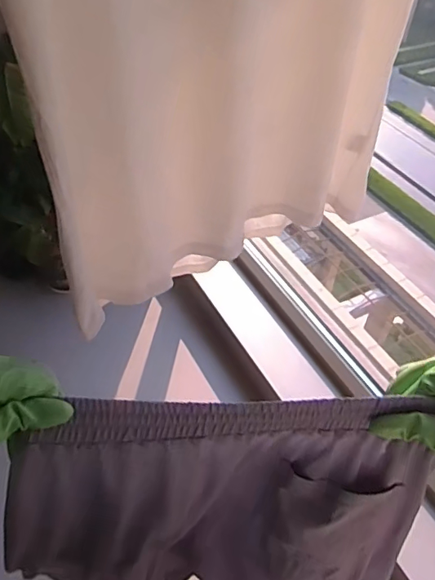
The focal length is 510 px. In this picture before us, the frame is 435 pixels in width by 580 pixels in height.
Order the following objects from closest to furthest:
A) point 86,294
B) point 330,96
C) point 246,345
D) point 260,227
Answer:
point 86,294
point 330,96
point 260,227
point 246,345

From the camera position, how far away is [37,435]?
0.41 meters

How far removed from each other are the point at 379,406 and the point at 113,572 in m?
0.38

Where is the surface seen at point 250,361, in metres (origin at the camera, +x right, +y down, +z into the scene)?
(0.127, 0.280, 1.981)

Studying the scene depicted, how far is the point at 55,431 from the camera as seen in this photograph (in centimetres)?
41.7

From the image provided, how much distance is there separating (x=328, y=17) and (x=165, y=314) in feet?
5.78

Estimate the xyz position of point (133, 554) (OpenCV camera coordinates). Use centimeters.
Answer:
(-9.3, 29.3, 55.9)

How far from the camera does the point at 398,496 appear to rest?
1.559ft

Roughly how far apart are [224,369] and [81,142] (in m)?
1.68

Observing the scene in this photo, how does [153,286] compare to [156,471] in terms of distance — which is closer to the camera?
[156,471]

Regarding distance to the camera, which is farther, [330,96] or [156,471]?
[330,96]

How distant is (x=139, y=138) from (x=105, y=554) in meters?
0.45

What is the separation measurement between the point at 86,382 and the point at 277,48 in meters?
2.06

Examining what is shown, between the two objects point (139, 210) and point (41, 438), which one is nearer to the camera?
point (41, 438)

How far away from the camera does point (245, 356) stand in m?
1.99

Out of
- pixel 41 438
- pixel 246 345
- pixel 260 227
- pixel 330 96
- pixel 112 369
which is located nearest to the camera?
pixel 41 438

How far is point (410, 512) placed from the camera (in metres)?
0.49

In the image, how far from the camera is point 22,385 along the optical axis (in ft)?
1.32

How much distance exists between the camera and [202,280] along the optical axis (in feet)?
7.00

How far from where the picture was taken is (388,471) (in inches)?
18.20

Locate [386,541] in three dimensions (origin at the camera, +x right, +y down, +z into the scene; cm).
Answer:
(18.0, 26.8, 53.6)

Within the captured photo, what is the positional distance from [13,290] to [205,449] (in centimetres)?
213.7

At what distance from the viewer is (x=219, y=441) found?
17.75 inches
